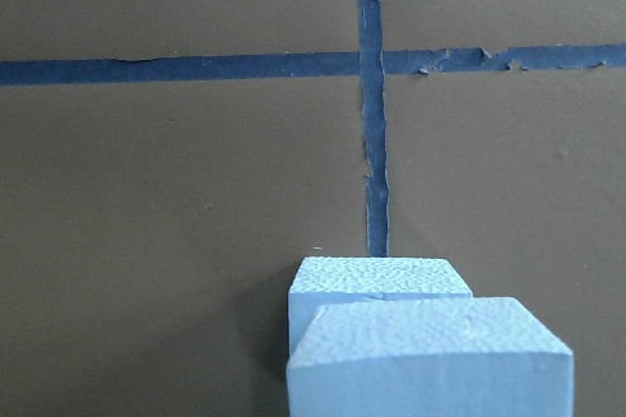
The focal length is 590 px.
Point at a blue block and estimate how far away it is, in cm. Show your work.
Location: (426, 376)
Edge pixels: (287, 377), (573, 377)
Size in the image = 573 - 287 = 286 px
Real size ~ 6.5 cm
Distance = focal length * real size / size in the image = 590 * 6.5 / 286 = 13.4 cm
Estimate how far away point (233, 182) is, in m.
0.24
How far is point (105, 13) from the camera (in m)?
0.24
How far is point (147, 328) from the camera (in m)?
0.24
